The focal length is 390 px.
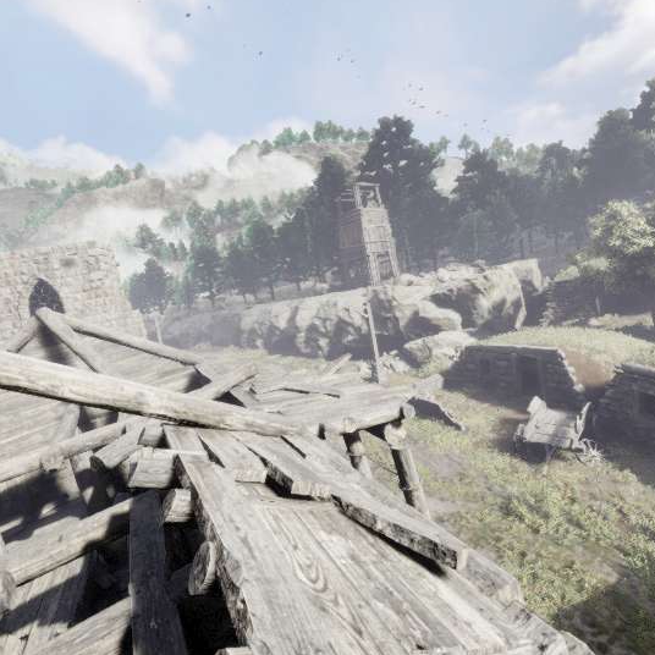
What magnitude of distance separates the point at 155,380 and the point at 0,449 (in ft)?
15.5

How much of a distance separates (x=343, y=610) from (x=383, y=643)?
29 centimetres

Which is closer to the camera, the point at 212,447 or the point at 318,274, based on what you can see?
the point at 212,447

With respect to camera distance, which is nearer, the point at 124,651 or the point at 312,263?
the point at 124,651

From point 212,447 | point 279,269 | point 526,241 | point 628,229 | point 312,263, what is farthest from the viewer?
point 526,241

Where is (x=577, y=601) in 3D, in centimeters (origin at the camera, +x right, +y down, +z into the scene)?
(543, 593, 880)

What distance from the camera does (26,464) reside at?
8.88m

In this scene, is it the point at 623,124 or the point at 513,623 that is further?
the point at 623,124

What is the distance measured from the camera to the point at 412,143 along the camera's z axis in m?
38.0

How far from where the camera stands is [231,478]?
3.85 meters

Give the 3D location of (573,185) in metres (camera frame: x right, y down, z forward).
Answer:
(22.96, -13.33, 35.49)

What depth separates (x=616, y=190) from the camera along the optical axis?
1260 inches

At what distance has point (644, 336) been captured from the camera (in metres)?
21.1

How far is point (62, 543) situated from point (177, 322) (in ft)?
180

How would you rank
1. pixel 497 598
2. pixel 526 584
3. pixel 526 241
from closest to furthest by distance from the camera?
pixel 497 598
pixel 526 584
pixel 526 241

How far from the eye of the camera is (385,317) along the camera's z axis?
87.7 feet

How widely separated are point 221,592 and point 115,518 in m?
4.13

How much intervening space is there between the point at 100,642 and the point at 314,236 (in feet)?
140

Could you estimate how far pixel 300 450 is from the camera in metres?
5.85

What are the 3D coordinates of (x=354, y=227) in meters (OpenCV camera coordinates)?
(2.43, -8.82, 33.86)

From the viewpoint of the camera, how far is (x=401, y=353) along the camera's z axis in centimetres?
2646

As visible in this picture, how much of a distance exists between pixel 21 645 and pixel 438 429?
45.4 ft

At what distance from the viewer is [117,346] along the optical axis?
44.9 ft
